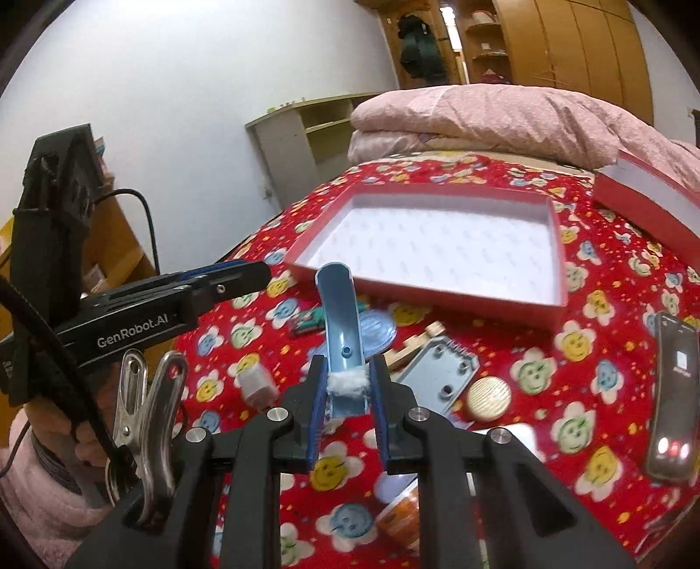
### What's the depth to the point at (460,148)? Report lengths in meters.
0.654

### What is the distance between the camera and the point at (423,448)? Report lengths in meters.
0.066

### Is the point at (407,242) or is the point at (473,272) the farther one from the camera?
point at (407,242)

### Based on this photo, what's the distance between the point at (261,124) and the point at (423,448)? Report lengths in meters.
1.669

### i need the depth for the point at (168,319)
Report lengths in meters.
0.090

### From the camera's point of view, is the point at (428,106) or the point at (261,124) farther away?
point at (261,124)

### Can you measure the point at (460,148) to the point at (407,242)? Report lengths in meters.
0.566

